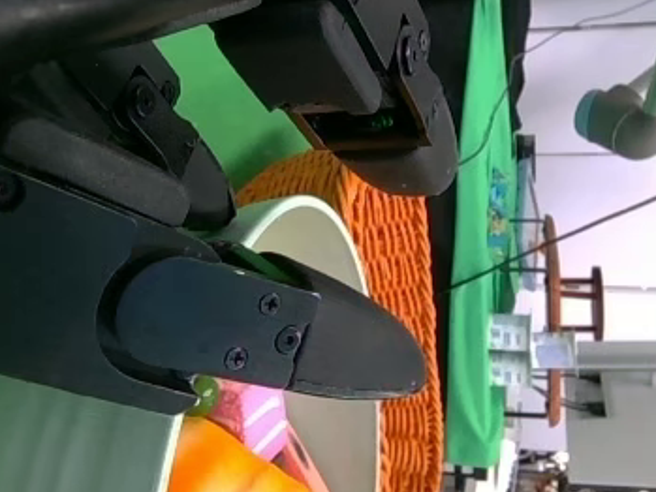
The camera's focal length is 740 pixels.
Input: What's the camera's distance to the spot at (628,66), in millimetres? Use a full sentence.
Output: The range from the camera to the spot at (628,66) is 2001 millimetres.
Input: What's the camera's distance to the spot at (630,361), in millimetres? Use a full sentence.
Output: The range from the camera to the spot at (630,361) is 1635 millimetres.
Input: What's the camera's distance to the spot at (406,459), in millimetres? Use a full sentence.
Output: The range from the camera to the spot at (406,459) is 553 millimetres.
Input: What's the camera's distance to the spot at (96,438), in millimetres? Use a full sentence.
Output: The range from the camera to the spot at (96,438) is 159 millimetres.
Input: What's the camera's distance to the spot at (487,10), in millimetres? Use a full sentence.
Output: The range from the camera to the spot at (487,10) is 927 millimetres.
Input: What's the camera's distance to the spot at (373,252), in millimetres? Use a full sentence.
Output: The range from the camera to the spot at (373,252) is 496 millimetres.
